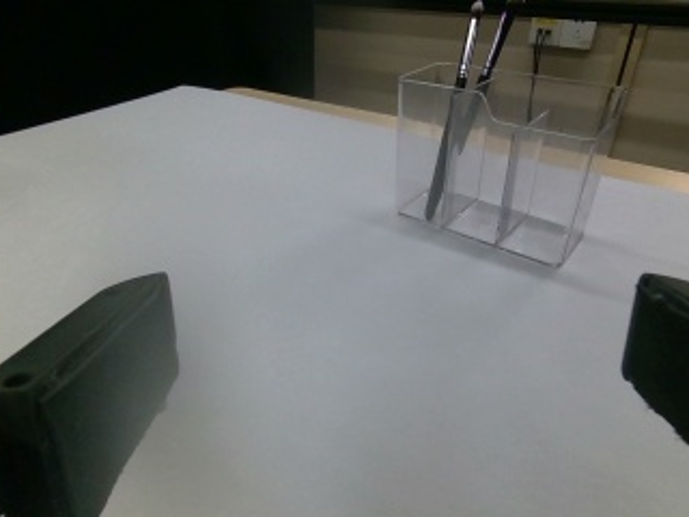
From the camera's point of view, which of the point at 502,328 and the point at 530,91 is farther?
the point at 530,91

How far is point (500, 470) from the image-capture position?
7.20 inches

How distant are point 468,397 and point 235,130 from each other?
0.42m

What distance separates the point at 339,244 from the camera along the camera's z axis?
0.33m

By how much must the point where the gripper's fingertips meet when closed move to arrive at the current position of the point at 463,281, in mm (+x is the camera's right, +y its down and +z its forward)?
(62, 8, 174)

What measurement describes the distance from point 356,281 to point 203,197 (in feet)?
0.57

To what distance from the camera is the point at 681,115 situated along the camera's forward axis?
4.051 feet

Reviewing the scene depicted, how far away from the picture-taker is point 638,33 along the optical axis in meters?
1.21

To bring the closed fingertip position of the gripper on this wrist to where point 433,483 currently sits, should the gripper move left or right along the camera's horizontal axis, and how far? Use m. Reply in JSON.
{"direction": "right", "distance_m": 0.023}

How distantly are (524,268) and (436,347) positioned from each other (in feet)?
0.32

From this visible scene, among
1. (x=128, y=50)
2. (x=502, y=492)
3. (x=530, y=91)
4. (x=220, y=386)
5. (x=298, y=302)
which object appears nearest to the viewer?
(x=502, y=492)

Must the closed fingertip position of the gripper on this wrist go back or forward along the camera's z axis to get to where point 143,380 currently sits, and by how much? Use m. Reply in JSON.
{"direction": "back", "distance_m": 0.035}

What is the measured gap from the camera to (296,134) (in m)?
0.51

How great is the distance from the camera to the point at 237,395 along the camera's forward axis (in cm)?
22.0

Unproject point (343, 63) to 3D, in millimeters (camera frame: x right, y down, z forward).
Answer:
(-3, -733, 1752)

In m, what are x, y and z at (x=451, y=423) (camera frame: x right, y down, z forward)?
(0.047, 0.072, 0.202)

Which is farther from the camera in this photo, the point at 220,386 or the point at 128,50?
the point at 128,50

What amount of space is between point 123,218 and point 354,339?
0.739 ft

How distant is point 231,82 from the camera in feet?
4.42

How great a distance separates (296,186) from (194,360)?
20.4 cm

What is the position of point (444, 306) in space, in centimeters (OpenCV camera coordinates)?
(5.7, 2.8, 26.7)

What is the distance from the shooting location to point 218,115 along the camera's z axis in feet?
1.89

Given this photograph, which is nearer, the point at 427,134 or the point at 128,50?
the point at 427,134

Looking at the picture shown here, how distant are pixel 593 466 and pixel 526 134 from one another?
0.571 ft

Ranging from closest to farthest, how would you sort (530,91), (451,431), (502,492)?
(502,492) → (451,431) → (530,91)

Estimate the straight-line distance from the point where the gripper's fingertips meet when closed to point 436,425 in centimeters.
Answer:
11.5

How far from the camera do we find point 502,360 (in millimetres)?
231
